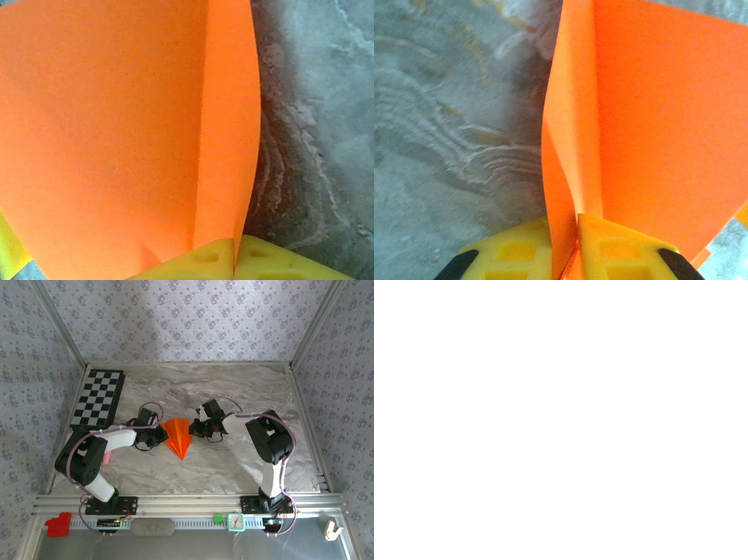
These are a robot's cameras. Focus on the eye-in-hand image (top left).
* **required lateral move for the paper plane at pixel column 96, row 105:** left
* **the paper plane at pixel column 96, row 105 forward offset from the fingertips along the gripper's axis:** 2.6 cm
